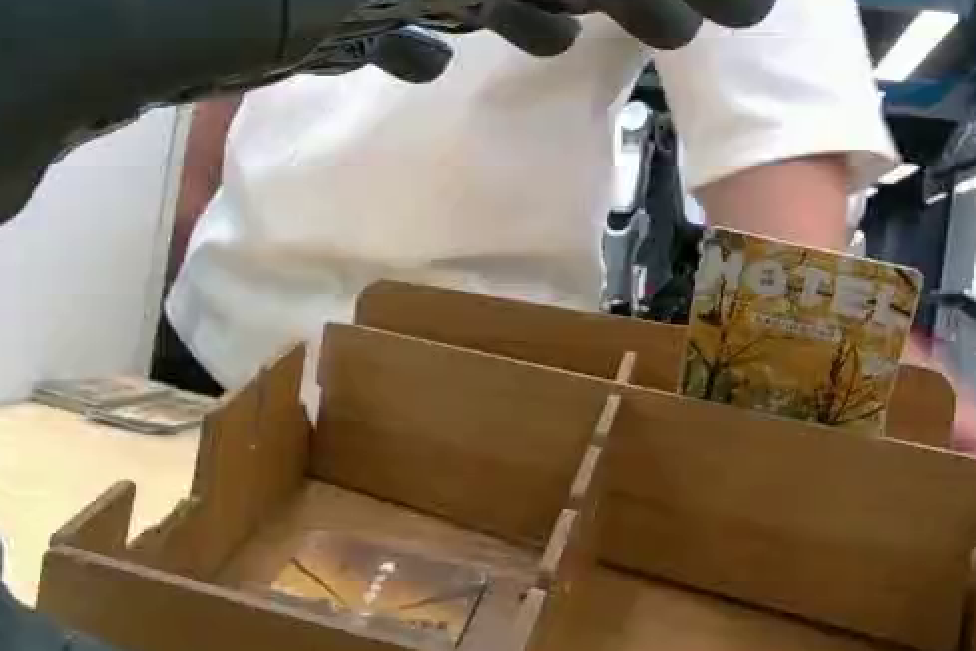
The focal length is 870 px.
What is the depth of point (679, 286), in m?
2.282
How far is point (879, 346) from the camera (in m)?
0.216
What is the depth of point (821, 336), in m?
0.221
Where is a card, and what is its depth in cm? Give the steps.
Position in the image: (797, 330)
Opposite edges: (688, 308), (901, 354)
Span in pixels = sqrt((901 - 688)^2 + (354 - 308)^2) = 218 px
True span ≈ 5.4 cm
Depth = focal length * true span / span in pixels = 870 * 5.4 / 218 = 21.6 cm
